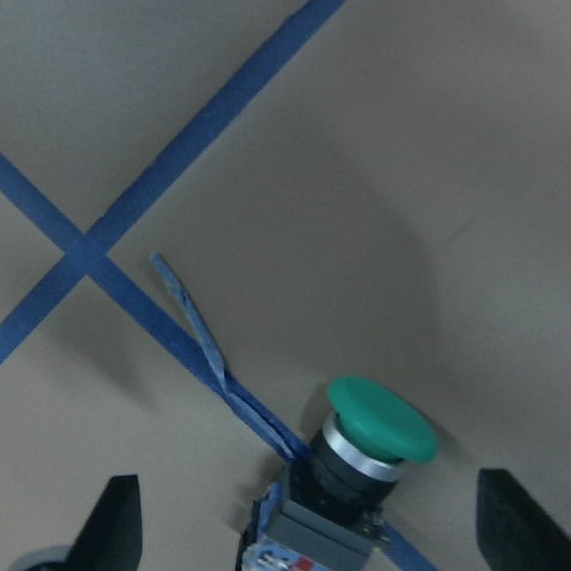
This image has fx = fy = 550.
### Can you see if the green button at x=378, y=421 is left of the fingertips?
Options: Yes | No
No

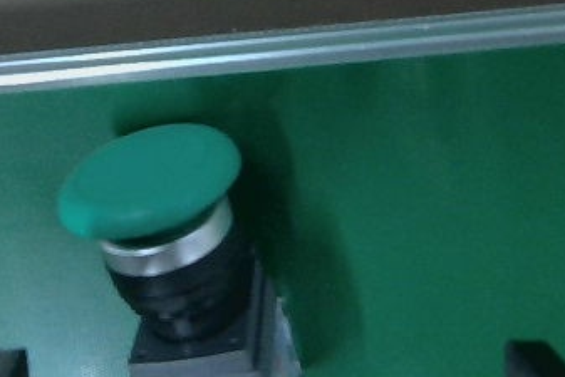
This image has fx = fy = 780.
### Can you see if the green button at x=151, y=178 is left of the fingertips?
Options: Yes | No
Yes

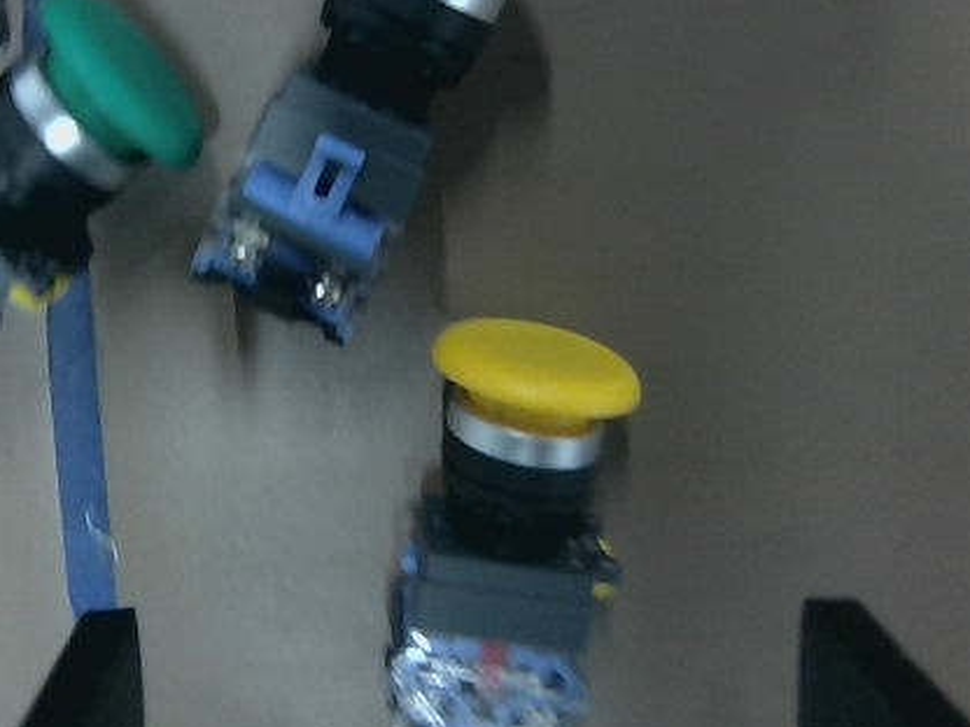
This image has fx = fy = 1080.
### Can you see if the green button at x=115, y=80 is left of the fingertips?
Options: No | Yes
Yes

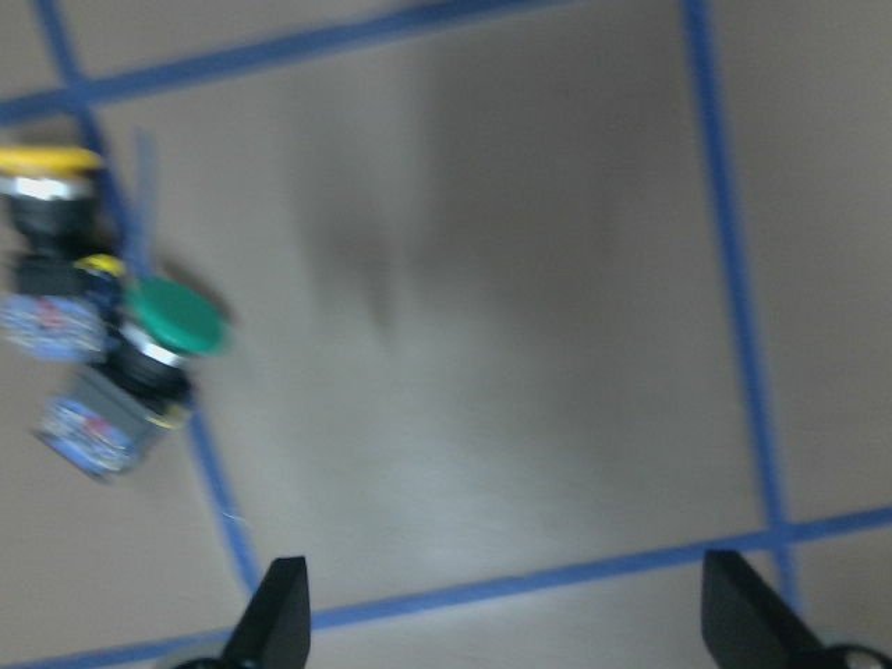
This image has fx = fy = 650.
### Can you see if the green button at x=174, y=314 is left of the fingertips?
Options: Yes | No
Yes

